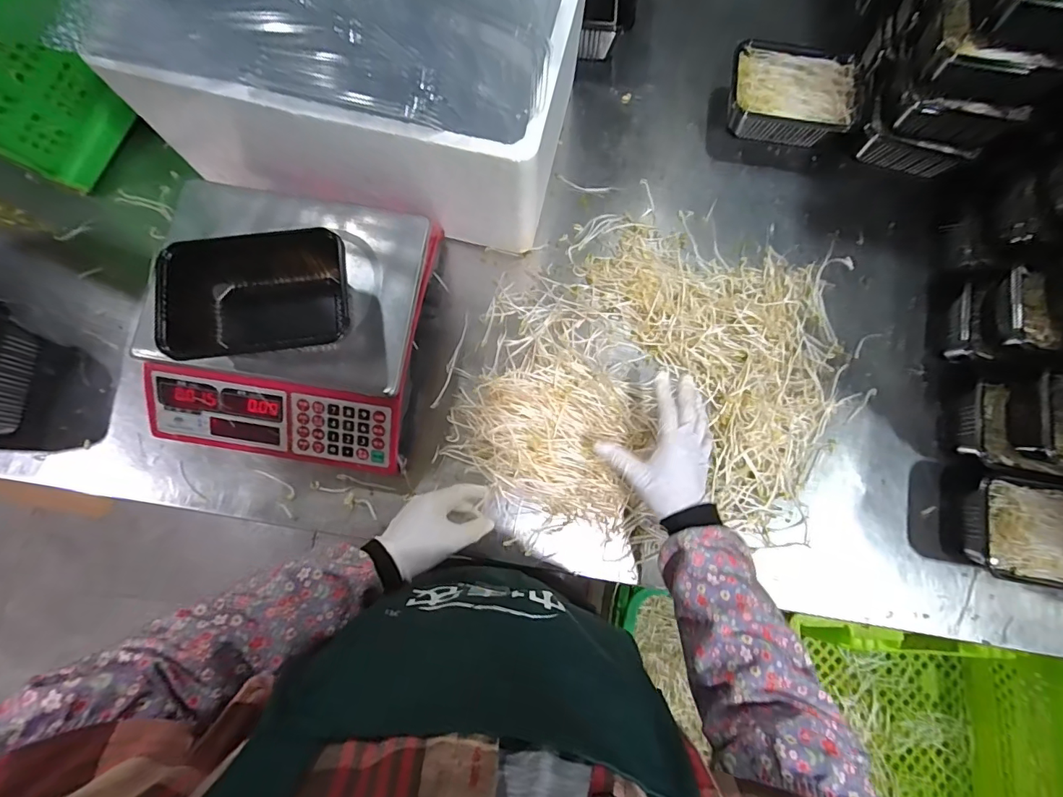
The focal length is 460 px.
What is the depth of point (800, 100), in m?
0.646
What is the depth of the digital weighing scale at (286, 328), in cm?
55.4
